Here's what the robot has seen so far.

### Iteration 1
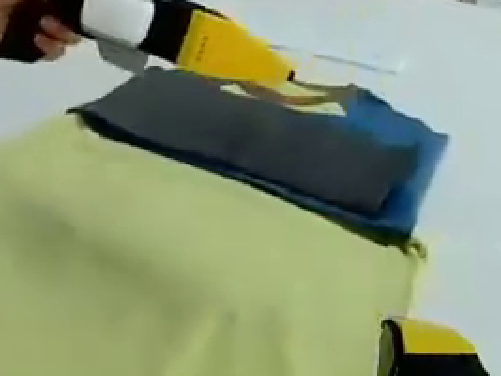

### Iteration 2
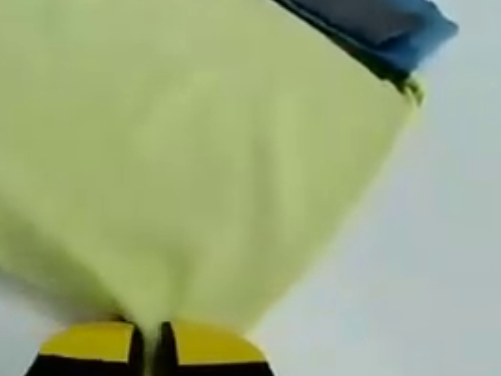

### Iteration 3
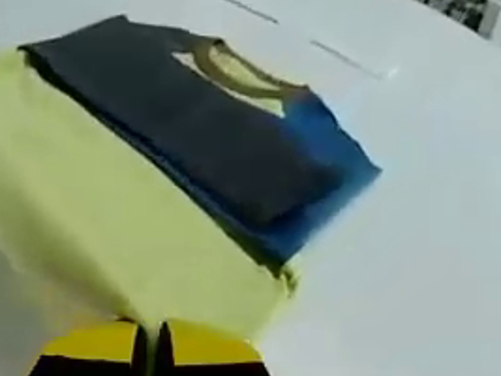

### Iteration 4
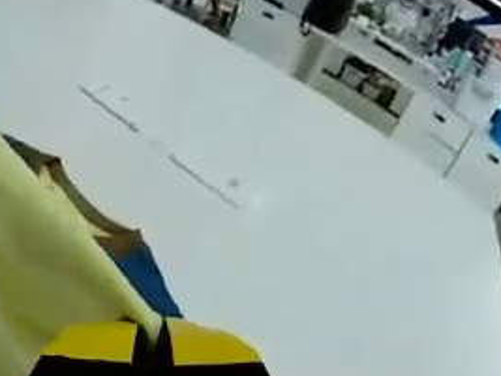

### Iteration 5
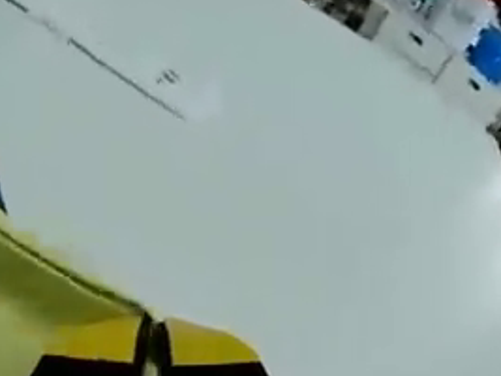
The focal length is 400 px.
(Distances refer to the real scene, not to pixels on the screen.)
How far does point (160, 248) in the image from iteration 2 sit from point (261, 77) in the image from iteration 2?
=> 10.8 cm
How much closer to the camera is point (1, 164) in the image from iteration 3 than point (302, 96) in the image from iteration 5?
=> 25.8 cm
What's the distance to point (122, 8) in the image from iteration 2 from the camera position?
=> 20.9 cm
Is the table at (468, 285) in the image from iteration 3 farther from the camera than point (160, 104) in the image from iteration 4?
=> No
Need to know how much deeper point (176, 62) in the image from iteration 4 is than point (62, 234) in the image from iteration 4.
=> 59.5 cm
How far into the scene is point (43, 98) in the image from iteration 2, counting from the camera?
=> 15.7 cm
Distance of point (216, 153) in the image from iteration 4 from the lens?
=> 52.1 cm
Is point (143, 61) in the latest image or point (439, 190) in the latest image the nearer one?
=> Point (143, 61) in the latest image
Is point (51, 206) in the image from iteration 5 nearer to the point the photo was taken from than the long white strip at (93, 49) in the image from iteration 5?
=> Yes
